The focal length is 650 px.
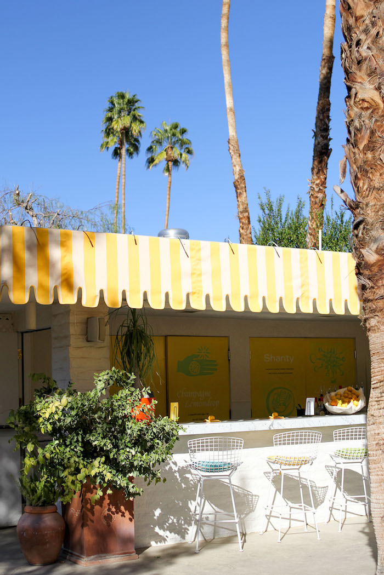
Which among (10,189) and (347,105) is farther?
(10,189)

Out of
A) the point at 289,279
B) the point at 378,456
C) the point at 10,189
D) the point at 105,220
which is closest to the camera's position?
the point at 378,456

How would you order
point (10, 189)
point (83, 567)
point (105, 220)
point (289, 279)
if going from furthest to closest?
point (105, 220) → point (10, 189) → point (289, 279) → point (83, 567)

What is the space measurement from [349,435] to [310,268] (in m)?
2.21

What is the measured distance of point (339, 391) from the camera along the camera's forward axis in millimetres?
8281

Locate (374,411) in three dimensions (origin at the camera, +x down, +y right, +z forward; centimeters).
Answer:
(76, 112, 398)

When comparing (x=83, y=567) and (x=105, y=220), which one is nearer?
(x=83, y=567)

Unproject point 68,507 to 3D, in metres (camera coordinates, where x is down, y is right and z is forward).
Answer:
(2.07, -1.16, 6.11)

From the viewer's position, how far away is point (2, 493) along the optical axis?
7.53 meters

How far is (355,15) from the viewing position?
4.31 m

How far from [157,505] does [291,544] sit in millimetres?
1426

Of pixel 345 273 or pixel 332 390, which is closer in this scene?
pixel 345 273

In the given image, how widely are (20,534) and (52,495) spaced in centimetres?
45

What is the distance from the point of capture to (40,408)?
5.80 metres

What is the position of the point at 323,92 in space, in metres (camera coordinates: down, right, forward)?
(-4.65, 3.15, 15.48)

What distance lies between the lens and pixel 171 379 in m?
9.62

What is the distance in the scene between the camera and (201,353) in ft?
32.5

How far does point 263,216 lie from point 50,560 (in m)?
19.6

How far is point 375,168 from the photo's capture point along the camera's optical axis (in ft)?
13.7

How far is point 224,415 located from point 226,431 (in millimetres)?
3124

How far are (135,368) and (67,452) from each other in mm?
1510

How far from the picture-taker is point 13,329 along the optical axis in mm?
8758

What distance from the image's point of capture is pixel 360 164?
4.25 metres
